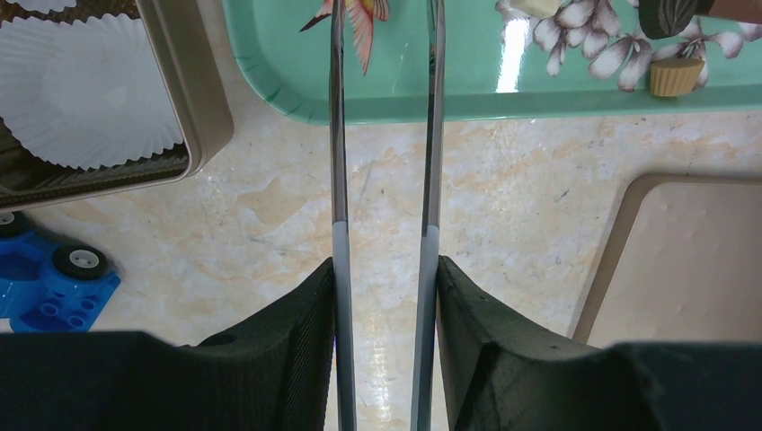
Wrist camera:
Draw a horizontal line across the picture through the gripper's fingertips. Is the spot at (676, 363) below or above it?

below

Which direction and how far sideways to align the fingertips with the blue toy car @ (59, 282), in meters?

left 0.186 m

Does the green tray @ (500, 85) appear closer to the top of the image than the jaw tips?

yes

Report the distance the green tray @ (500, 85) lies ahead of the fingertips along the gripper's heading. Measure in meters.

0.117 m

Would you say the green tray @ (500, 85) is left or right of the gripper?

right

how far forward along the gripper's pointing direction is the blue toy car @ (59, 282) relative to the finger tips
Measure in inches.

1.2 in

